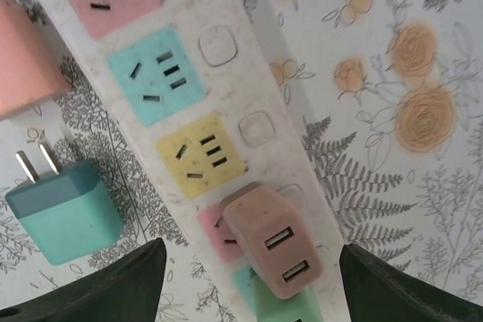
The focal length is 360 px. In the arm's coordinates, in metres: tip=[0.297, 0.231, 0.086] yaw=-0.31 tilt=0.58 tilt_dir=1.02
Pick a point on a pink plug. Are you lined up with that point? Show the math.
Pink plug: at (11, 68)
Going straight down, the gripper lands at: (252, 249)
Gap right in the image ≈ -0.101 m
Gap up in the image ≈ 0.073 m
Image right, in the arm's axes = (cos(yaw), sin(yaw)) = (cos(-0.31), sin(-0.31)) = (0.952, -0.305)
Image up, in the arm's axes = (-sin(yaw), cos(yaw)) = (0.305, 0.952)
Move = gap right · image right + gap up · image up = -0.101 · (0.952, -0.305) + 0.073 · (0.305, 0.952) = (-0.074, 0.100) m
Target = tip + move = (0.297, 0.231) + (-0.074, 0.100) = (0.223, 0.331) m
Length of the move = √((-0.074)² + 0.100²) = 0.124 m
Lined up (within 0.02 m)? 0.124 ≥ 0.02, so no
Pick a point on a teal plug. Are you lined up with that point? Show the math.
Teal plug: at (65, 209)
Going straight down, the gripper lands at: (252, 249)
Gap right in the image ≈ -0.089 m
Gap up in the image ≈ 0.005 m
Image right, in the arm's axes = (cos(yaw), sin(yaw)) = (cos(-0.31), sin(-0.31)) = (0.952, -0.305)
Image up, in the arm's axes = (-sin(yaw), cos(yaw)) = (0.305, 0.952)
Move = gap right · image right + gap up · image up = -0.089 · (0.952, -0.305) + 0.005 · (0.305, 0.952) = (-0.083, 0.032) m
Target = tip + move = (0.297, 0.231) + (-0.083, 0.032) = (0.214, 0.263) m
Length of the move = √((-0.083)² + 0.032²) = 0.089 m
Lined up (within 0.02 m)? 0.089 ≥ 0.02, so no
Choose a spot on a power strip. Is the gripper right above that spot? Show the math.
Power strip: at (168, 55)
Going straight down, the gripper lands at: (252, 249)
Gap right in the image ≈ -0.032 m
Gap up in the image ≈ 0.078 m
Image right, in the arm's axes = (cos(yaw), sin(yaw)) = (cos(-0.31), sin(-0.31)) = (0.952, -0.305)
Image up, in the arm's axes = (-sin(yaw), cos(yaw)) = (0.305, 0.952)
Move = gap right · image right + gap up · image up = -0.032 · (0.952, -0.305) + 0.078 · (0.305, 0.952) = (-0.007, 0.084) m
Target = tip + move = (0.297, 0.231) + (-0.007, 0.084) = (0.290, 0.315) m
Length of the move = √((-0.007)² + 0.084²) = 0.084 m
Lined up (within 0.02 m)? 0.084 ≥ 0.02, so no
